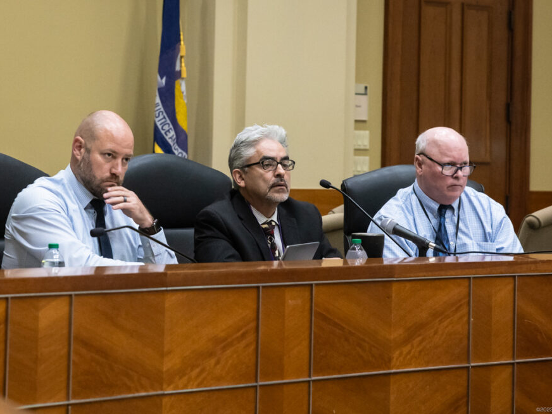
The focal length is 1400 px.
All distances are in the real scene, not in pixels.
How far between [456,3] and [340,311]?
7554 mm

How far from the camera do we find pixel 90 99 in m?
8.24

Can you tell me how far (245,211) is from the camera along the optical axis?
16.3 feet

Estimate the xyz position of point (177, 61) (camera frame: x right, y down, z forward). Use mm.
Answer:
(-570, -844, 8098)

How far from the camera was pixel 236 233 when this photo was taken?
187 inches

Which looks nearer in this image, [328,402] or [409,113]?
[328,402]

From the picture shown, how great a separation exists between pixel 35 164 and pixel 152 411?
5.50m

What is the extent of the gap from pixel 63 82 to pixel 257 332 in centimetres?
552

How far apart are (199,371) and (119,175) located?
223 centimetres

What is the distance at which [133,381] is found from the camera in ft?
8.31

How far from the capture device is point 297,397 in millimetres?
2840

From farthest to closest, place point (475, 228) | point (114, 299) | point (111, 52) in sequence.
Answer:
point (111, 52), point (475, 228), point (114, 299)

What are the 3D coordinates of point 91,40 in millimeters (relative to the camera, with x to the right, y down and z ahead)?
(-1087, -979, 8243)

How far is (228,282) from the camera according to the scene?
272 centimetres

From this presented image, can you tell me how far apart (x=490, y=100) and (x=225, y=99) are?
9.57ft

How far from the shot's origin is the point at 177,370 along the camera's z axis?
8.54 feet

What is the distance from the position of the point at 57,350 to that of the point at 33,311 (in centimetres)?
9

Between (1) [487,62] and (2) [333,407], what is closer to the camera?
(2) [333,407]

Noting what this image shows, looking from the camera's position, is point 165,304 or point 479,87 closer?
point 165,304

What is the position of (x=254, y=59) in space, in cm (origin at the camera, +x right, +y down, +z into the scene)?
(-13, -87, 823)

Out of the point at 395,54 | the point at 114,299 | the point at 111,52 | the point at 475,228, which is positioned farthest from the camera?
the point at 395,54

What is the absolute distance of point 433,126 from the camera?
10078 millimetres

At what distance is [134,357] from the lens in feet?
8.32
